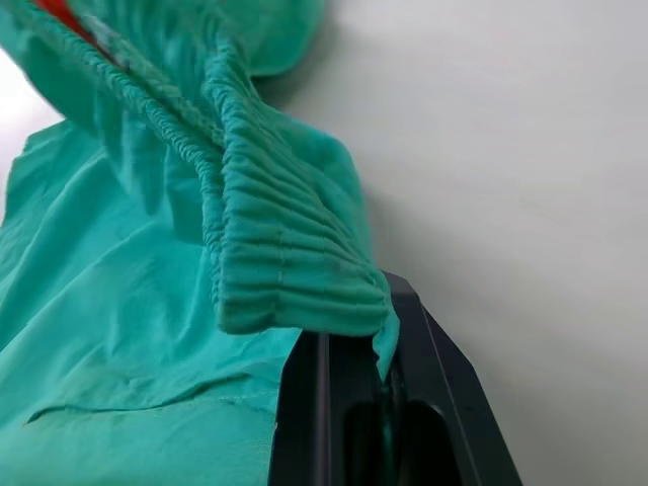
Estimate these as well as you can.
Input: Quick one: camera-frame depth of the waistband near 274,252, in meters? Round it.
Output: Approx. 0.06 meters.
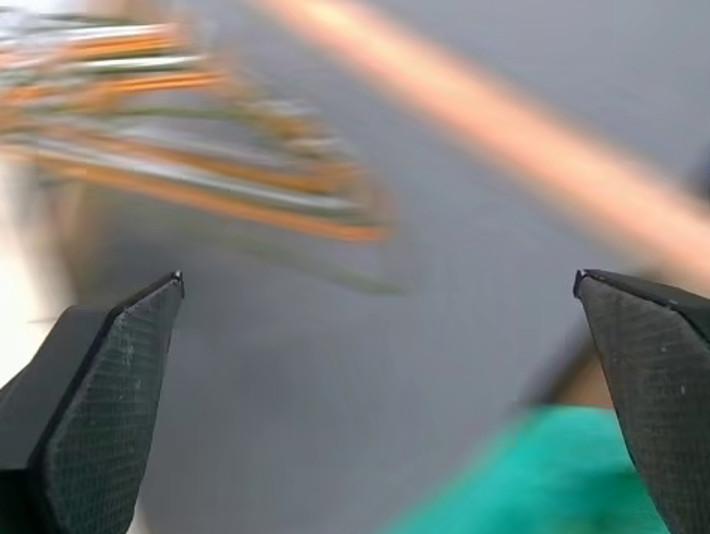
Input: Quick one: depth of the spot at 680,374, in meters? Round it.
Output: Approx. 0.08 meters.
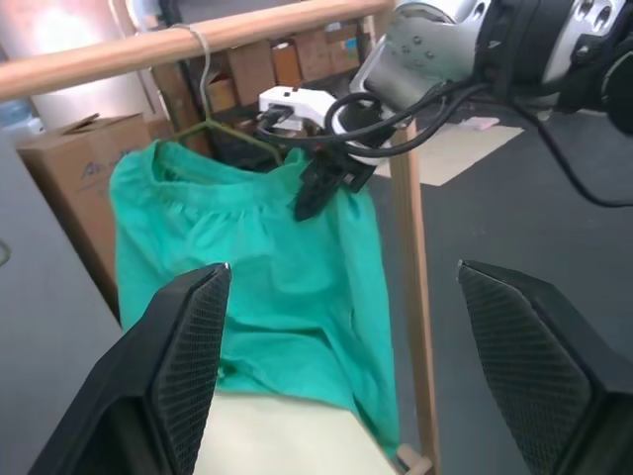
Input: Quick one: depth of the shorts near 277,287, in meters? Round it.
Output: Approx. 0.40 meters.
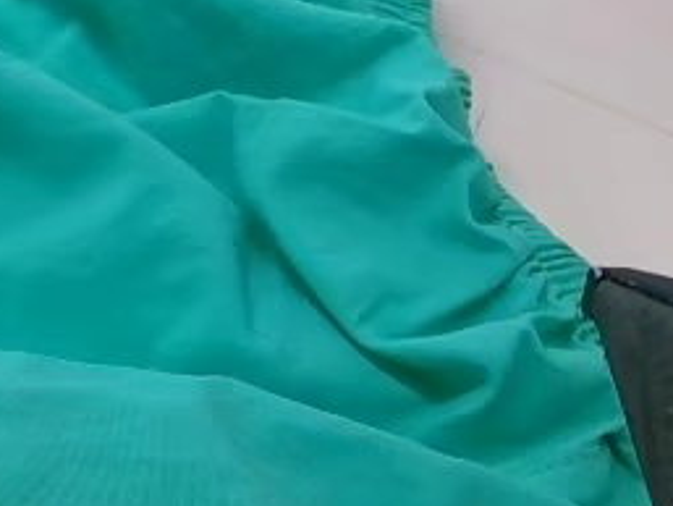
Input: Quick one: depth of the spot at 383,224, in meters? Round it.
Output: Approx. 0.22 meters.
